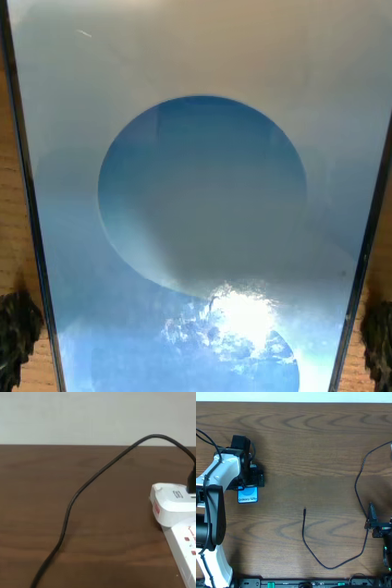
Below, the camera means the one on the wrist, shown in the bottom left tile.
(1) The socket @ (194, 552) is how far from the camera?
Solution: 0.297 m
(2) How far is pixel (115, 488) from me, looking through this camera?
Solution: 0.461 m
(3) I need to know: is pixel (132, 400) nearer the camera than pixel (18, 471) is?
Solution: No
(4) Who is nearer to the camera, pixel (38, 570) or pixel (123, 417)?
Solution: Pixel (38, 570)
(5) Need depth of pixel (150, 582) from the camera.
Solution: 0.301 m
